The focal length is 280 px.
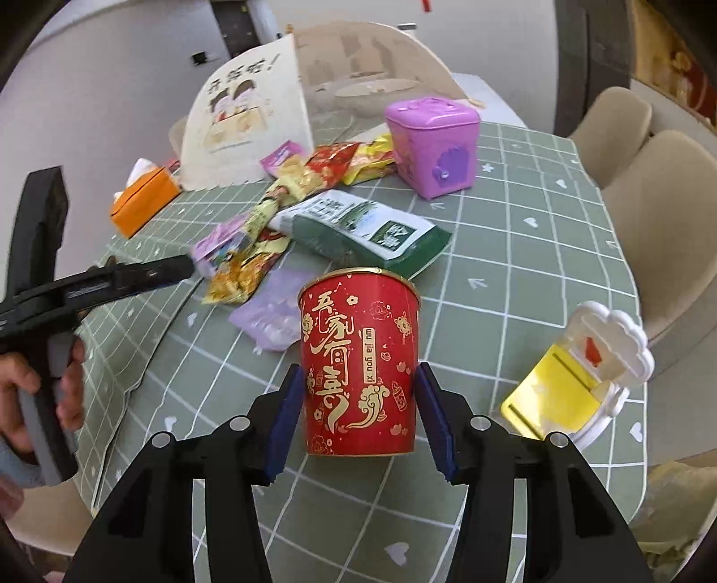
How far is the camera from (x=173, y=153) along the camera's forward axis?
1.888m

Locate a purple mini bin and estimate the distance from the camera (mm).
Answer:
(433, 148), 218 mm

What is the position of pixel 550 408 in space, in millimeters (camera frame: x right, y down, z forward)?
(103, 57, 114)

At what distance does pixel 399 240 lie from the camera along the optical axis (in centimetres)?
18.6

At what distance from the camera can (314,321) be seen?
0.403ft

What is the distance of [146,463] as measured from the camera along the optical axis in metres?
0.051

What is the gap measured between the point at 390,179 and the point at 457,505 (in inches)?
12.72

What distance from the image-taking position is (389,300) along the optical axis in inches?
4.77

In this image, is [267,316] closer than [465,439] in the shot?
No

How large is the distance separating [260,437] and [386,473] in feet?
0.334

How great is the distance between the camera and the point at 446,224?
0.246m

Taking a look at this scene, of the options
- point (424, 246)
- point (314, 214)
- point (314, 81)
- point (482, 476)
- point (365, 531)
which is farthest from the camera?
point (314, 81)

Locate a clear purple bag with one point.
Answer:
(274,314)

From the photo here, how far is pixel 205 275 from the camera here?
0.269 m

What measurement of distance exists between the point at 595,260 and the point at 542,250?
6.0 centimetres

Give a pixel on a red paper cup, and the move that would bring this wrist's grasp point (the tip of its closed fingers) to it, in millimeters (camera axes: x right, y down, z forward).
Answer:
(361, 363), offset (0, -12, -20)

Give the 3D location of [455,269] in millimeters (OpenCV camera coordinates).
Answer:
(78, -26, 214)

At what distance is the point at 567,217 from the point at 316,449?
0.307 meters

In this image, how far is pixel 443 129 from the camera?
0.662ft

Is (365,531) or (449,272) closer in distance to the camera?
(365,531)
